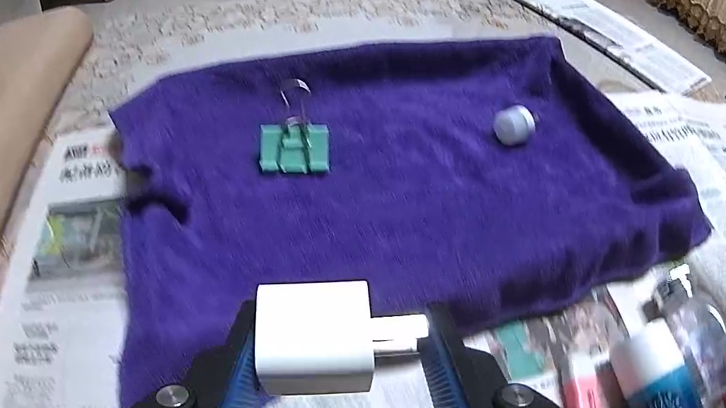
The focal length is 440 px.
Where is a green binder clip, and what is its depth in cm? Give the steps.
Pixel: (296, 147)
Endpoints: (262, 126), (325, 126)
Apparent size = 325 - 262 = 63 px
Physical size: about 3.9 cm
Distance from the camera = focal length * physical size / apparent size = 440 * 3.9 / 63 = 27.2 cm
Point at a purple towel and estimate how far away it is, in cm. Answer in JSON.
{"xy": [422, 207], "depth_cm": 25.2}
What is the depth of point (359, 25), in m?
0.430
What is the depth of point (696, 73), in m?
0.444
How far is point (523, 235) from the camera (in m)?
0.240
